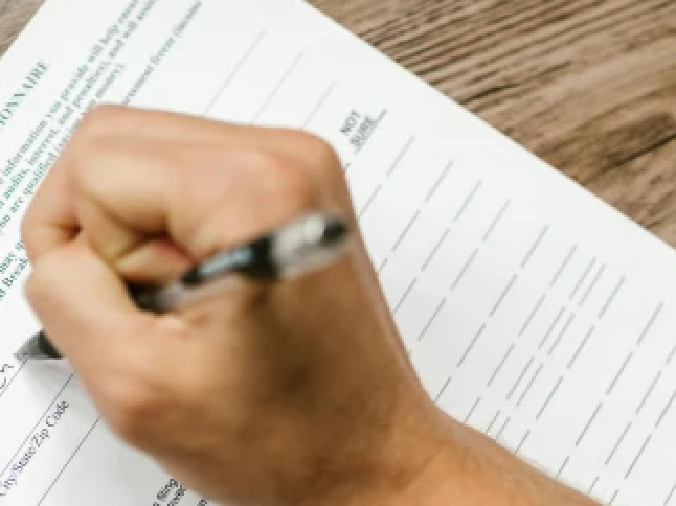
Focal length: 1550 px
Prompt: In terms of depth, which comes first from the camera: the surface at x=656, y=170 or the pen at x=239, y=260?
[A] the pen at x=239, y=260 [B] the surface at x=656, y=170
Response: A

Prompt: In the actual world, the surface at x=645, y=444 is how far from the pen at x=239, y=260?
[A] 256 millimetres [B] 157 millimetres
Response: A

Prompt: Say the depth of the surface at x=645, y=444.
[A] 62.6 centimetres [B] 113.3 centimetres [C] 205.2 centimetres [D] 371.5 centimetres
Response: A

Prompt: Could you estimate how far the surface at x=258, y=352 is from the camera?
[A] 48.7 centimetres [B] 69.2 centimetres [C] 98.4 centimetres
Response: A

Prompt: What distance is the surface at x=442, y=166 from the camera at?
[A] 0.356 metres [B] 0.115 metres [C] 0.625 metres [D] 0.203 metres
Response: C

